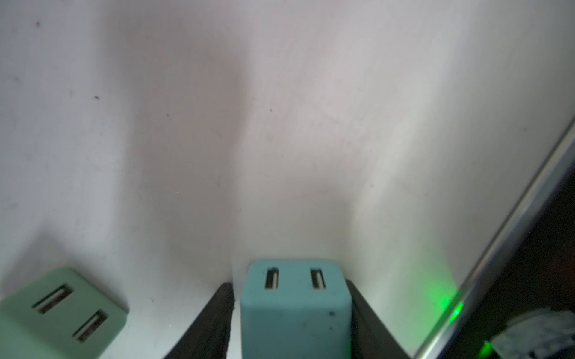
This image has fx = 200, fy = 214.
Q: How far into the scene is the point at (104, 181), counting from the camera? Give it in m. Number only.
A: 0.083
Q: What's the camera's distance to the point at (293, 235)? Give it in m. Number only.
A: 0.089
Q: What's the spatial distance between the point at (172, 192) and the point at (104, 181)? Give it in m. Number only.
A: 0.028
Q: Find the distance between the point at (172, 192) and the camera. Give it in m. Number only.
A: 0.085
